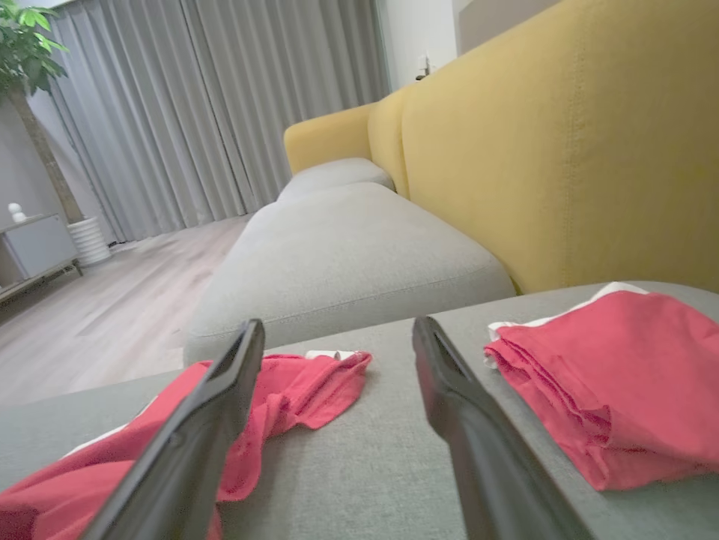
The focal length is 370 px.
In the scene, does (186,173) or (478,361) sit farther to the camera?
(186,173)

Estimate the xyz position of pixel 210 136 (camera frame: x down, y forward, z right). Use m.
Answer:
(-1.196, 3.319, -1.332)

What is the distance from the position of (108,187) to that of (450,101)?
3.62 meters

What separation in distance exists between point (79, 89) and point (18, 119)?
1.975ft

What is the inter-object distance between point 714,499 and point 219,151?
370.4 centimetres

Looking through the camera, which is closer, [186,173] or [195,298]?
[195,298]

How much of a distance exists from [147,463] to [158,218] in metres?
3.97

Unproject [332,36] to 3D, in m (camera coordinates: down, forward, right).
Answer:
(-1.912, 3.157, -0.229)

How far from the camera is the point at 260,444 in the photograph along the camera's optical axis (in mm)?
224

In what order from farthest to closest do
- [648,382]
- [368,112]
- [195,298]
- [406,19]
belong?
[368,112] > [406,19] > [195,298] > [648,382]

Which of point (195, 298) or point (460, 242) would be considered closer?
point (460, 242)

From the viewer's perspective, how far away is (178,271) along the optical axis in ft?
7.11

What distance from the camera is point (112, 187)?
11.063 feet

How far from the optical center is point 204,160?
338.0 cm

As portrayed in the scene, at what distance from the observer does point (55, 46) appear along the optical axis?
2.75 m

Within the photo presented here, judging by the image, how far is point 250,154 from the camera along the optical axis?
3.40m

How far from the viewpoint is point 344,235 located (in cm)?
78.3

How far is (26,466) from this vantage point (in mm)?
274

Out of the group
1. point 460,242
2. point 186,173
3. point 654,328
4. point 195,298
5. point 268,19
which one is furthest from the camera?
point 186,173

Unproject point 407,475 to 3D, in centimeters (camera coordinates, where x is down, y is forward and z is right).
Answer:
(12.2, 21.2, 2.8)

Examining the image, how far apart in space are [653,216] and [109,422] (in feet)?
2.17

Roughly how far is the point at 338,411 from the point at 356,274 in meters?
0.35

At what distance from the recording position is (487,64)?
26.25 inches
